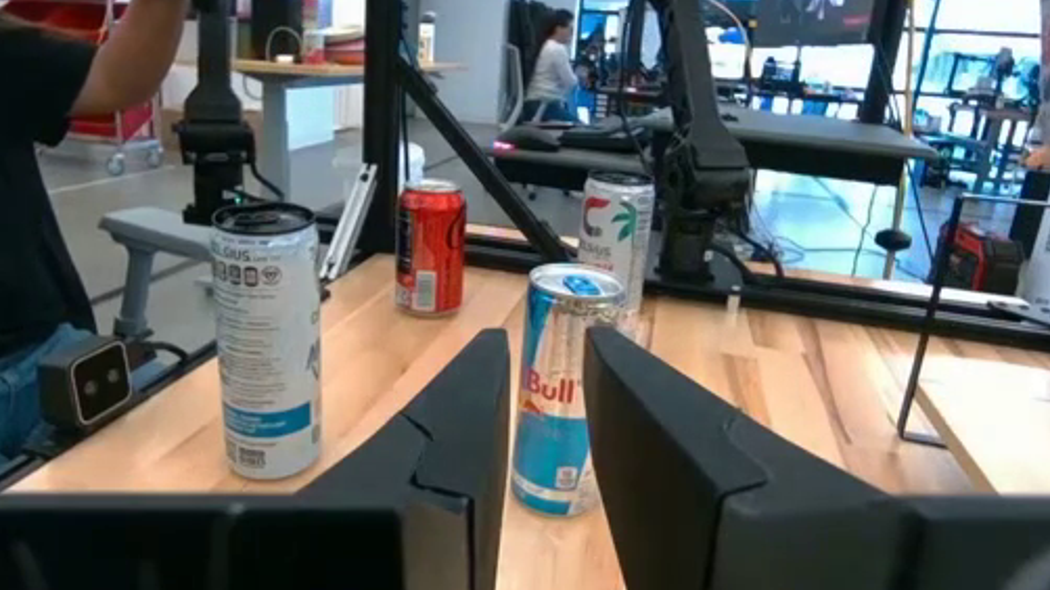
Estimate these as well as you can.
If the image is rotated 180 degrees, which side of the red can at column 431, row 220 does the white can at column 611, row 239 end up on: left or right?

left

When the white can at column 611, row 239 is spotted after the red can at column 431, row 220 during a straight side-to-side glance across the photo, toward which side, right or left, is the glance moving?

right

